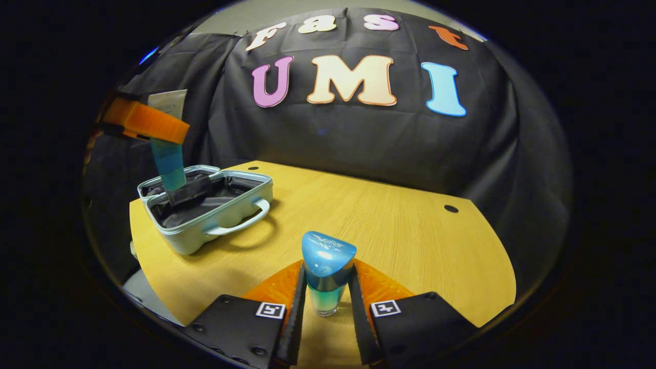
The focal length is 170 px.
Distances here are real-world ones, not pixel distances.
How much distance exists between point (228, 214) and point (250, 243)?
0.085 metres

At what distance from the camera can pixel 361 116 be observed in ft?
2.071

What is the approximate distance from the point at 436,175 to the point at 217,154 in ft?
4.485

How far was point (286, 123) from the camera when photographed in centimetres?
75.7

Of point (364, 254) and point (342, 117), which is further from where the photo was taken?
point (342, 117)

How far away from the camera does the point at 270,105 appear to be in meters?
0.735

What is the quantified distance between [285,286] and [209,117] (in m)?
1.313

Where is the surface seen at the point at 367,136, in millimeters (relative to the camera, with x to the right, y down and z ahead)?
(169, -256, 662)

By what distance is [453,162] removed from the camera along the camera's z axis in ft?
1.855

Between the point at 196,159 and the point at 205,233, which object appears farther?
the point at 196,159

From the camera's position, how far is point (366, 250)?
0.321 metres

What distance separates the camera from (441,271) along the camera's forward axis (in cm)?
24.0

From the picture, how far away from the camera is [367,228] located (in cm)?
40.0

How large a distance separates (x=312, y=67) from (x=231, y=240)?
0.863 meters

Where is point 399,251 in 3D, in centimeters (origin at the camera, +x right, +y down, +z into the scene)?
(15.5, 15.7, 31.2)

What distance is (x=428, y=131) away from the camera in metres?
0.560

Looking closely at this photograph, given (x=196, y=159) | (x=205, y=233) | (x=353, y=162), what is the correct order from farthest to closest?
(x=196, y=159), (x=353, y=162), (x=205, y=233)
